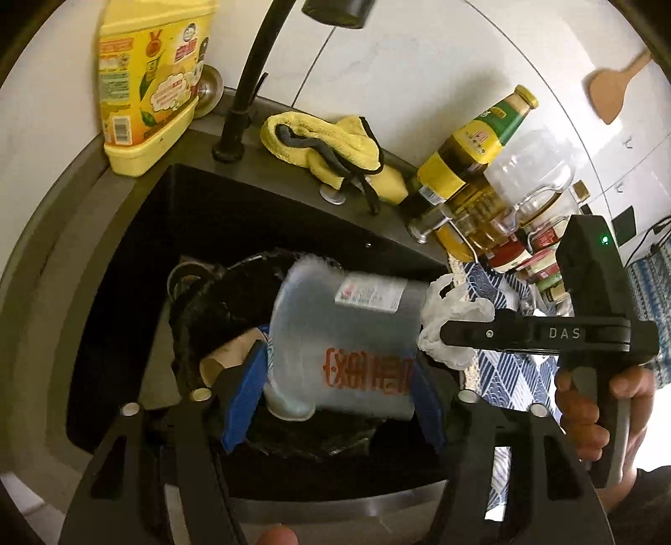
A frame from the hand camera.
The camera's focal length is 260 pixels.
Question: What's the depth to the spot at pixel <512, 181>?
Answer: Depth: 11.7 in.

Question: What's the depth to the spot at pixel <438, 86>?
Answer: Depth: 10.2 in.

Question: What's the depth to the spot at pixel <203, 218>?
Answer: Depth: 11.9 in.

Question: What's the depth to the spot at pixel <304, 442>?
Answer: Depth: 8.8 in.

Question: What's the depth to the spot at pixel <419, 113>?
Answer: Depth: 12.0 in.

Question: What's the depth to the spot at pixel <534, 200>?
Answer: Depth: 11.6 in.

